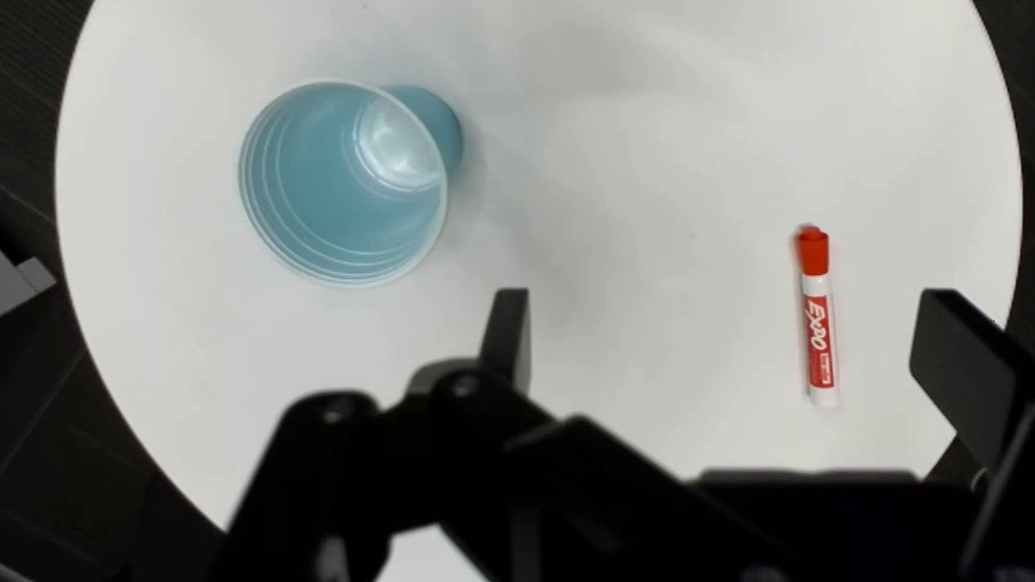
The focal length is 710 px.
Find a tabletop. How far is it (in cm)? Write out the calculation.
Pixel: (630, 38)
Opposite edges: (56, 202), (1020, 202)
Size in pixels = 1020 − 56 = 964 px
Real size ≈ 59.5 cm
Distance from the camera = focal length × real size ÷ size in pixels = 710 × 59.5 ÷ 964 = 43.8 cm
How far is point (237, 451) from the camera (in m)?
0.50
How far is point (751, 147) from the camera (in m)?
0.42
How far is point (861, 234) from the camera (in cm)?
44.1
